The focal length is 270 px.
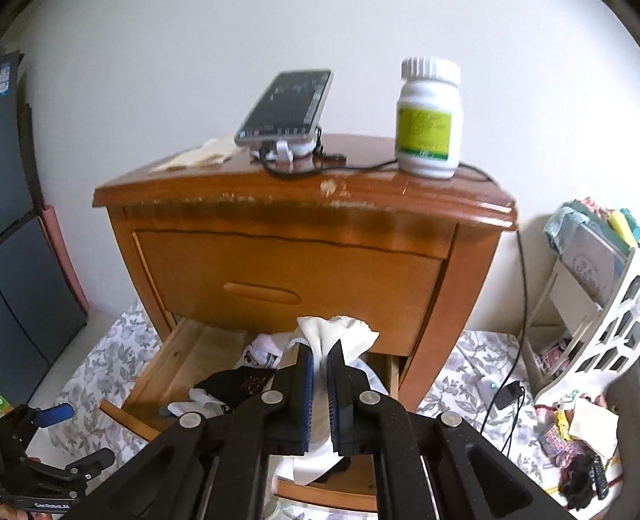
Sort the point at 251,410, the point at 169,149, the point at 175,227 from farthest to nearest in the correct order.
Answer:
the point at 169,149, the point at 175,227, the point at 251,410

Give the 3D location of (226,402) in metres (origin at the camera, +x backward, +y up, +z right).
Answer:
(-0.281, -0.177, -0.118)

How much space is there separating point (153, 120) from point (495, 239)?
2.566 feet

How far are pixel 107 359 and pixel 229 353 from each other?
46.0 cm

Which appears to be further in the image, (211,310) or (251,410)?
(211,310)

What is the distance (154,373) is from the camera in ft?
1.015

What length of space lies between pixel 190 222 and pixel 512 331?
877 millimetres

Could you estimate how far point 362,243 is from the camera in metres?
0.229

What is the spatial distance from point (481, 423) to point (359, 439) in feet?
1.905

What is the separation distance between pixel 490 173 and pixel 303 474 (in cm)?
61.5

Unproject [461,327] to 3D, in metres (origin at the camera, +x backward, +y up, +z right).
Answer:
(-0.247, -0.071, 0.153)

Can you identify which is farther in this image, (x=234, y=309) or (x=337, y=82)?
(x=337, y=82)

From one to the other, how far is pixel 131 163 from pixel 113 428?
0.737 metres

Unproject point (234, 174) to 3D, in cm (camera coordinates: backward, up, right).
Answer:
(-19.8, 7.0, -6.9)

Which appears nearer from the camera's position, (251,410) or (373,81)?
(251,410)

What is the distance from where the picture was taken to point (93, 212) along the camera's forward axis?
77.8 centimetres

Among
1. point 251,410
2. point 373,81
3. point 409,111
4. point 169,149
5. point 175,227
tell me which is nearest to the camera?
point 251,410

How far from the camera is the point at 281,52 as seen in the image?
0.421m

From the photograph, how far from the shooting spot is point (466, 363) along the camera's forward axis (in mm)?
559

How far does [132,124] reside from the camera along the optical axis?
54.7 centimetres

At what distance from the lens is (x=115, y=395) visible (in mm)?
440

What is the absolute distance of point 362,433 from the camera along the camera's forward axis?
0.063 m

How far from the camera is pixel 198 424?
0.057 metres
